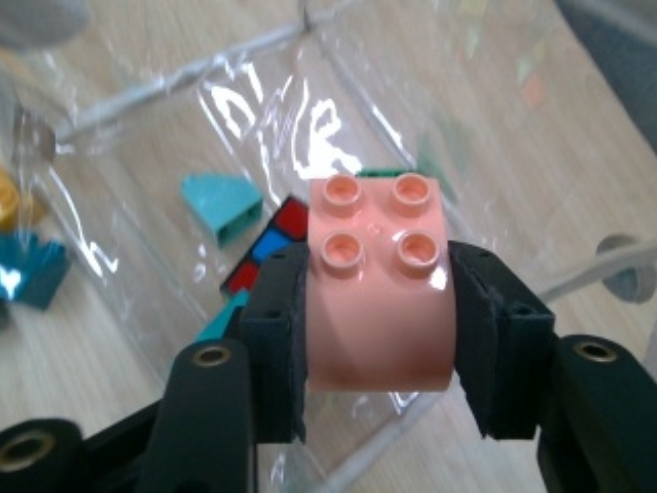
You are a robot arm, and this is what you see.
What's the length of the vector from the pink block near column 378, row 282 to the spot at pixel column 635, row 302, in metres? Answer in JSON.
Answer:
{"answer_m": 0.290}
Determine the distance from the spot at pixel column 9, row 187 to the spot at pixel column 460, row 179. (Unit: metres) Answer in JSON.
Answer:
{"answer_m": 0.256}
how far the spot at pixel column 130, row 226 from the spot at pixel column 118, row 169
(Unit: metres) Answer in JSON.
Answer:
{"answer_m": 0.035}
